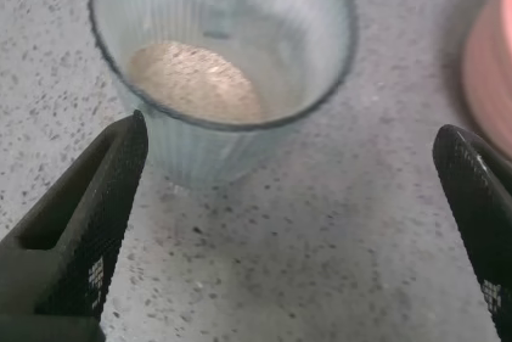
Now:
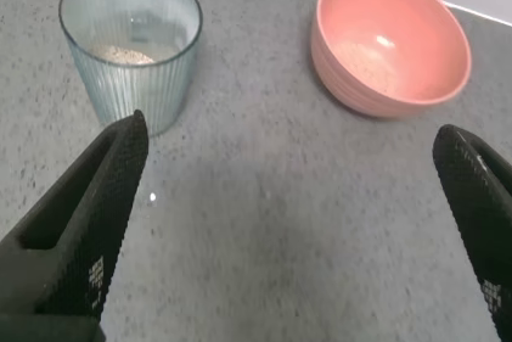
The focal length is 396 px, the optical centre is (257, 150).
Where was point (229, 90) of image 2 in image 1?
[334, 114]
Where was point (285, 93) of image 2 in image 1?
[412, 123]
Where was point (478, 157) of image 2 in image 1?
on the gripper
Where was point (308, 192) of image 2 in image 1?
[442, 286]
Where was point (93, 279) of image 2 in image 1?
on the gripper
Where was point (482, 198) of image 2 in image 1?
on the gripper
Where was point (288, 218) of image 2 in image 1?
[414, 327]
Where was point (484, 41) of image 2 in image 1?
out of view
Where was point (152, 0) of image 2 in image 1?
out of view
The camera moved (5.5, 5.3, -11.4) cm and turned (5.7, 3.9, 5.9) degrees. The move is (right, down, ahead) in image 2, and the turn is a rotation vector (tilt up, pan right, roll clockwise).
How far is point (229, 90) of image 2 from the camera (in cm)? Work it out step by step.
In image 1: (334, 114)
Lens distortion: small
Corrected for the turn = (334, 114) rotated by (-5.7, -3.9, -5.9) degrees = (304, 147)
Parallax in x = 304 - 229 = 75 px
Pixels from centre = 304 - 257 = 47 px
Depth = (focal length * move right - pixels from centre * move ahead) / parallax = (396 * 5.5 - 47 * (-11.4)) / 75 = (2178 - (-535.8)) / 75 = 2713.8 / 75 = 36.2 cm
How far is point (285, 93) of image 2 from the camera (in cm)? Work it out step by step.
In image 1: (412, 123)
Lens distortion: small
Corrected for the turn = (412, 123) rotated by (-5.7, -3.9, -5.9) degrees = (380, 149)
Parallax in x = 380 - 285 = 95 px
Pixels from centre = 380 - 257 = 123 px
Depth = (focal length * move right - pixels from centre * move ahead) / parallax = (396 * 5.5 - 123 * (-11.4)) / 95 = (2178 - (-1402.2)) / 95 = 3580.2 / 95 = 37.7 cm
